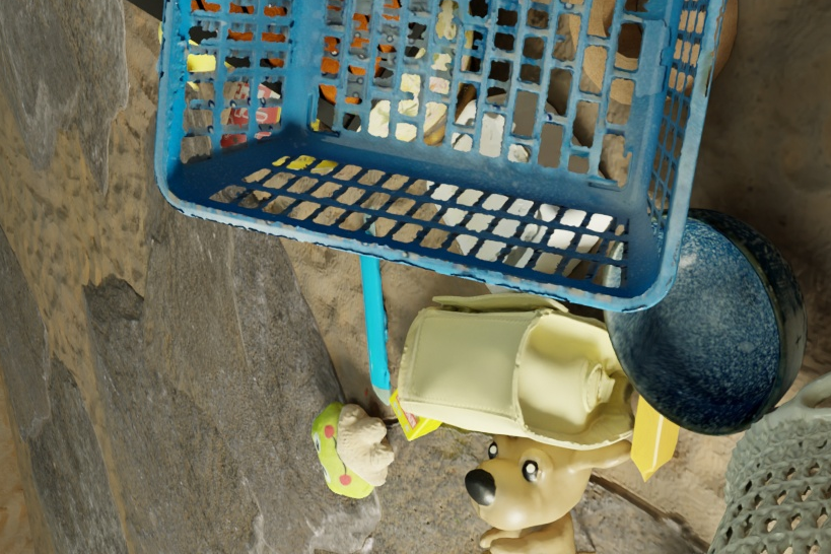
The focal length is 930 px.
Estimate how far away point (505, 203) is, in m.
0.526
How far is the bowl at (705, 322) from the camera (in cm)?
47.6
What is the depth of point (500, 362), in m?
0.537
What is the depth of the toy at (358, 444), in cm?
85.2
